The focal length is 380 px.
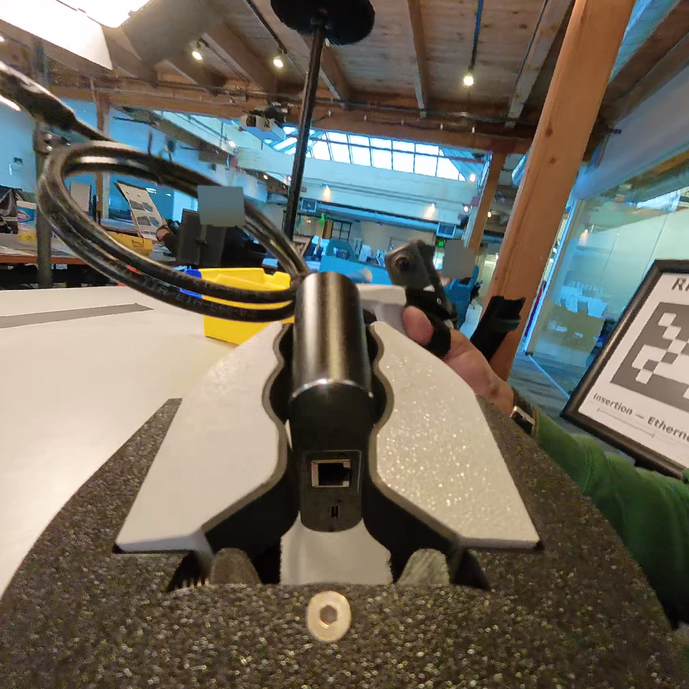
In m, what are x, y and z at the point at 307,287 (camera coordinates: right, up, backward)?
(-0.013, 0.018, -0.126)

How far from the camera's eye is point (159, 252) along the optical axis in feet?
8.785

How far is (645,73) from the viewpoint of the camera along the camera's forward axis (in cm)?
426.1

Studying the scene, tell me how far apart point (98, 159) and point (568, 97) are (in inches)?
75.02

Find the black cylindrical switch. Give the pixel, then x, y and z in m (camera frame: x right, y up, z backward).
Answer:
(329, 376), at (-0.004, -0.008, -0.094)

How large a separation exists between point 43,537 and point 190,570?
0.025 metres

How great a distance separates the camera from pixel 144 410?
335mm

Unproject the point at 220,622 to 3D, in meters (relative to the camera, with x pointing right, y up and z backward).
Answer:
(-0.016, -0.036, -0.047)

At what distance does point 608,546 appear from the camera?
62 mm

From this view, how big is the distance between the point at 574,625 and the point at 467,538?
0.017 m

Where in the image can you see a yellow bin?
(235,329)

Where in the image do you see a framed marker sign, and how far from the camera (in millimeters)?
(683, 365), 567 millimeters

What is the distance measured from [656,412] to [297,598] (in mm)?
701

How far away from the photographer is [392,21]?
4.077 m

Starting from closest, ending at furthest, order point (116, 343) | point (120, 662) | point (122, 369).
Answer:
point (120, 662)
point (122, 369)
point (116, 343)

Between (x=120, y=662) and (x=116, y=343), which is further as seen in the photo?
(x=116, y=343)

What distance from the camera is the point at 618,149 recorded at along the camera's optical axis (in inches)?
183.23

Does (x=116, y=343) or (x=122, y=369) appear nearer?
(x=122, y=369)

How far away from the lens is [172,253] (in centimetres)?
276.0

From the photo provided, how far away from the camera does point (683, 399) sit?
549 mm
